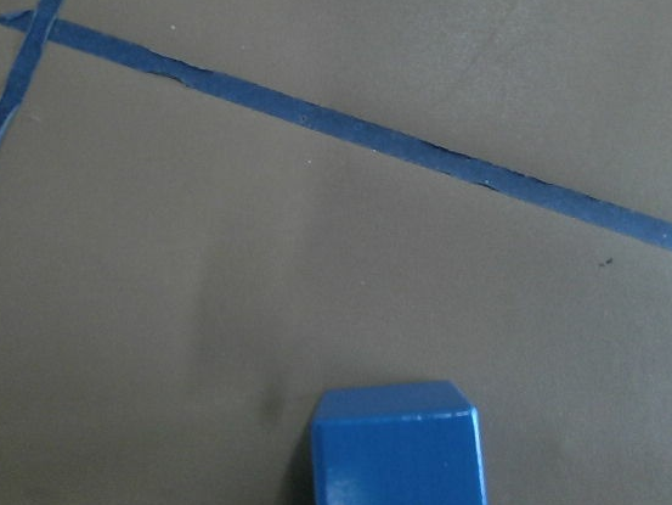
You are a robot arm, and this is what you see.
which farther the point at (x=605, y=225) vs the point at (x=442, y=449) = The point at (x=605, y=225)
lens-to-point at (x=456, y=71) distance = 22.1 cm
depth to the point at (x=510, y=144) = 21.9 cm
